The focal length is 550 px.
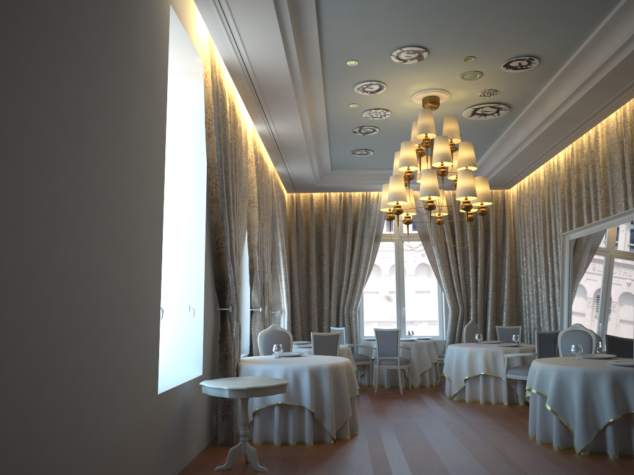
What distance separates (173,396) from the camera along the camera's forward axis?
4.71 m

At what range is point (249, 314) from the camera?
856 cm

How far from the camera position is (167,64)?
4.66 metres

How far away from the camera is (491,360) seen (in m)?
8.39

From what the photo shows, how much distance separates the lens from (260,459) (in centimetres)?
527

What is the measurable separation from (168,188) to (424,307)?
46.2 ft

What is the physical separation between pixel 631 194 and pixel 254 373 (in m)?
5.35

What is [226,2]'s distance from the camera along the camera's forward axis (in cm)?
473

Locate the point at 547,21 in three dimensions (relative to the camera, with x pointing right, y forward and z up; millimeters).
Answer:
(2351, 5597, 2200)

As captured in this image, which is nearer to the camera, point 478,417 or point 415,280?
point 478,417

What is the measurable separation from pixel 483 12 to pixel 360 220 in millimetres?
7087

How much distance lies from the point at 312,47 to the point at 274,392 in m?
3.65

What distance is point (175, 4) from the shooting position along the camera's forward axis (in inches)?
193

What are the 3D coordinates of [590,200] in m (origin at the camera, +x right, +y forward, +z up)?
(4.16, 8.33, 0.56)

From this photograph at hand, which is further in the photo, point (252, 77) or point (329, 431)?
point (252, 77)

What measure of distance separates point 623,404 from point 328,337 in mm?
3865

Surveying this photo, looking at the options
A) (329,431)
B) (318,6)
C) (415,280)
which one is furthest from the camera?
(415,280)

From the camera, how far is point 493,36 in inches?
232

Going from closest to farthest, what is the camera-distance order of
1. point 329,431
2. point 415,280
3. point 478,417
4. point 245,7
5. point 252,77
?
point 245,7, point 329,431, point 252,77, point 478,417, point 415,280

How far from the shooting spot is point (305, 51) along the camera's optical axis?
6053 millimetres

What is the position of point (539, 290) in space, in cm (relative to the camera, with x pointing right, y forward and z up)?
(432, 1067, -103)

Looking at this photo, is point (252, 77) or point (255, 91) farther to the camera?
point (255, 91)

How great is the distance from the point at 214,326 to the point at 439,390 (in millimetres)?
5139
